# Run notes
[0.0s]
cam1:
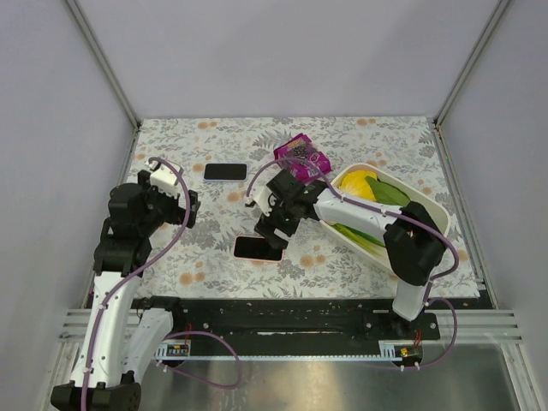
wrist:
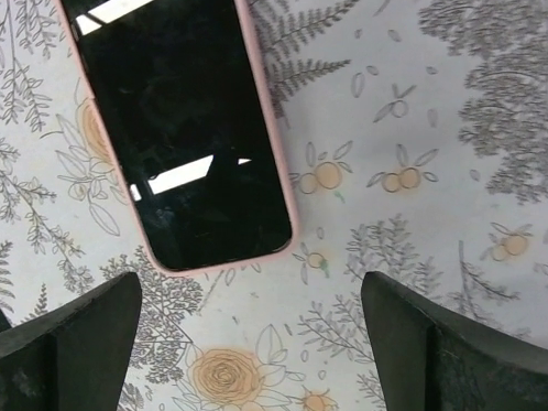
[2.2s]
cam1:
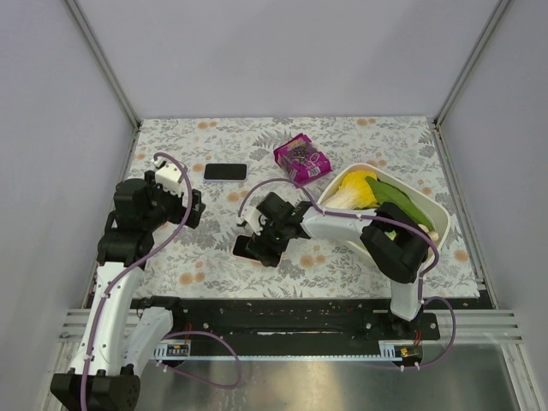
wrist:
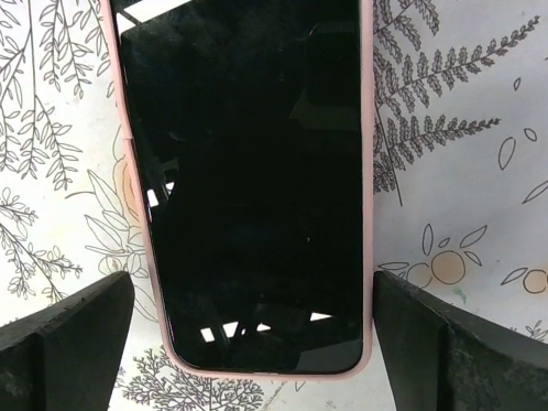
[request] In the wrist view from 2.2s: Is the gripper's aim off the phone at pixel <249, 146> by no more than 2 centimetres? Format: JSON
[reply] {"result": false}
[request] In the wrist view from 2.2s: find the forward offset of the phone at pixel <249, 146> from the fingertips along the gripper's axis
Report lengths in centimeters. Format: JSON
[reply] {"result_cm": 2.2}
